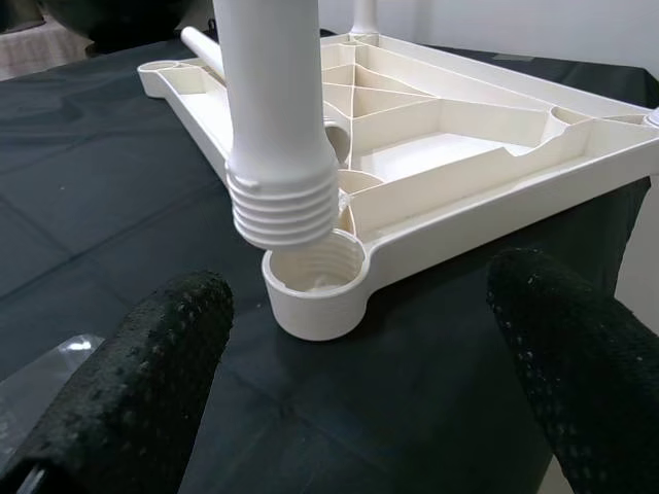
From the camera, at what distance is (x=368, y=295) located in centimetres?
21.4

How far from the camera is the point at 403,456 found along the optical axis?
0.543ft

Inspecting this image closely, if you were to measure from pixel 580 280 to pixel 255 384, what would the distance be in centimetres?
15.3

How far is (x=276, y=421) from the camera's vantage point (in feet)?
0.588

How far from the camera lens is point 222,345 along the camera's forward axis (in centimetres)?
9.6

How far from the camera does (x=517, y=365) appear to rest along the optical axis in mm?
88

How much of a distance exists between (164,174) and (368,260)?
0.240 meters

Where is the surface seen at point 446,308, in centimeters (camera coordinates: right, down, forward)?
(5.9, 3.2, 22.2)

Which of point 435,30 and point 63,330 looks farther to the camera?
point 435,30

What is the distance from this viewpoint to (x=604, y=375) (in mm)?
64

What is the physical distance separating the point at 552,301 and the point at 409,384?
0.124 meters

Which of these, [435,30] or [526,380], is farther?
[435,30]

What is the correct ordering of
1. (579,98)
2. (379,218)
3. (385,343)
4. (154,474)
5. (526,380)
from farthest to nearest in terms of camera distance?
1. (579,98)
2. (379,218)
3. (385,343)
4. (526,380)
5. (154,474)

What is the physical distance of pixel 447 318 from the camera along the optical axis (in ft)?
0.713

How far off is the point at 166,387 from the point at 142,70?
548 millimetres

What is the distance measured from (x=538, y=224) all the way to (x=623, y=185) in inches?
3.63

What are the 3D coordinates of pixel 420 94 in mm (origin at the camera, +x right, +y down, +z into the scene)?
(84, -151, 414)

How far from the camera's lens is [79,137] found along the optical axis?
43.6 cm

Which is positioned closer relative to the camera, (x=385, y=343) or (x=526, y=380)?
(x=526, y=380)

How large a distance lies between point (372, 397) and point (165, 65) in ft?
1.654

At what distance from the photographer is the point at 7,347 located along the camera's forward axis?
21.6 cm

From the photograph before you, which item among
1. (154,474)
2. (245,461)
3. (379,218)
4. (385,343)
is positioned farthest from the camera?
(379,218)

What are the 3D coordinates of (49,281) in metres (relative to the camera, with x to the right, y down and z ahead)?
(-0.176, 0.021, 0.257)
